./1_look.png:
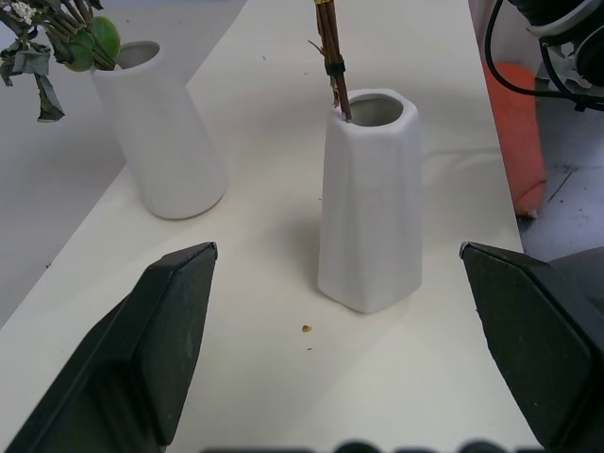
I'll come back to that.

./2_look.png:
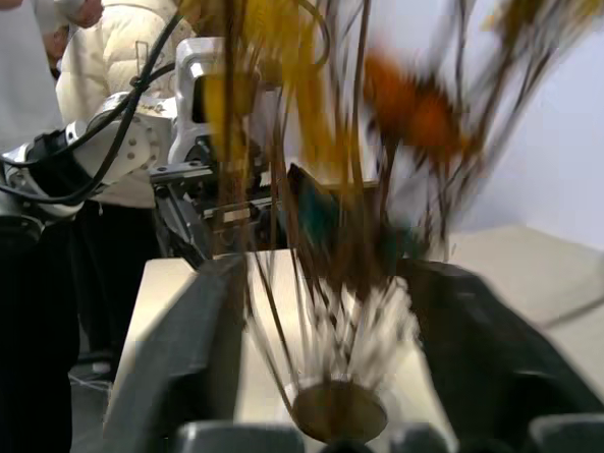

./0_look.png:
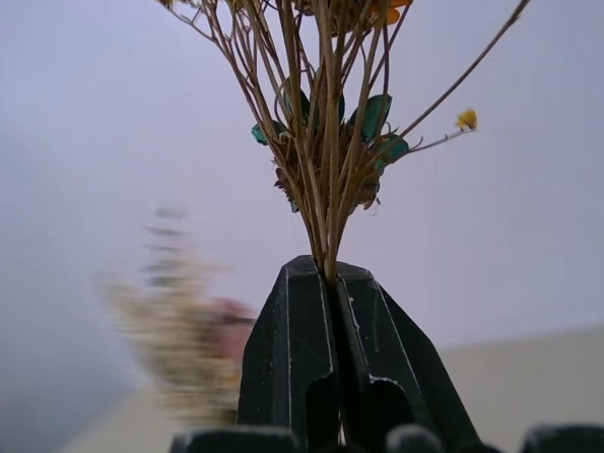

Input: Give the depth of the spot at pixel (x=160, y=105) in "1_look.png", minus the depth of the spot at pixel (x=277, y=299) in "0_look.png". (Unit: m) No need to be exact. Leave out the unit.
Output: 0.17
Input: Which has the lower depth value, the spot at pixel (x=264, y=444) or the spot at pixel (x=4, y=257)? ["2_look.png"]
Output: spot at pixel (x=264, y=444)
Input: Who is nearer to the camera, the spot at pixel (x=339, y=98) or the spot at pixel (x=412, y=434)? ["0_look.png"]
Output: spot at pixel (x=412, y=434)
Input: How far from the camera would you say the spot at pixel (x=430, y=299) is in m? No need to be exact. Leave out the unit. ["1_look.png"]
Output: 0.25
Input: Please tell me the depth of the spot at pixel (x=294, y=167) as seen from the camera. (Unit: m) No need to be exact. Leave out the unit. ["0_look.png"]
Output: 0.10
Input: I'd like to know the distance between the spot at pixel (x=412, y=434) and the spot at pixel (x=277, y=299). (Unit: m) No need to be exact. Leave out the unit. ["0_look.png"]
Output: 0.03
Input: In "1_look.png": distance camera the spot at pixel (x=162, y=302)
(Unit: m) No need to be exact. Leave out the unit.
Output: 0.07
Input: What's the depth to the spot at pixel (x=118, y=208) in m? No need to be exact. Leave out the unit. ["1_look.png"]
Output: 0.32
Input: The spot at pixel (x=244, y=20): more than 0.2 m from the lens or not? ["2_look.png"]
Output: no
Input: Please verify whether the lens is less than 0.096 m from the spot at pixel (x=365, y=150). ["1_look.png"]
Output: no
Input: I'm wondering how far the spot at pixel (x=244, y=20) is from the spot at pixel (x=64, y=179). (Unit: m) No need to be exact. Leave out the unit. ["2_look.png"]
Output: 0.27
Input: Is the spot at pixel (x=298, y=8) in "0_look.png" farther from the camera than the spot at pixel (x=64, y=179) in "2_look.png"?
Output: no
